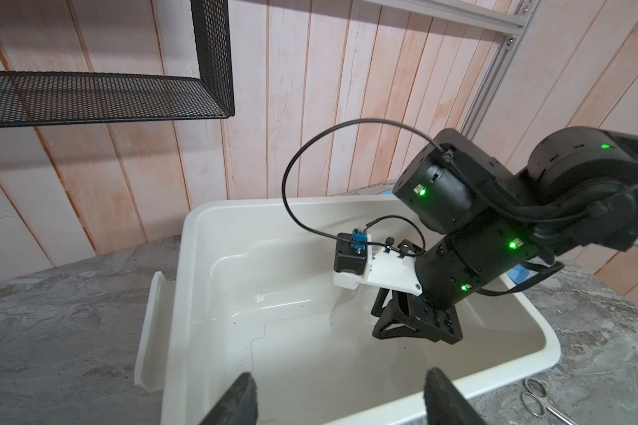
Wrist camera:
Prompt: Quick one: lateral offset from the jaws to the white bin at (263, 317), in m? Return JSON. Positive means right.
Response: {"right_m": -0.105}

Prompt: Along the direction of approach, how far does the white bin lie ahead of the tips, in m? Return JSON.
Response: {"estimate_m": 0.241}

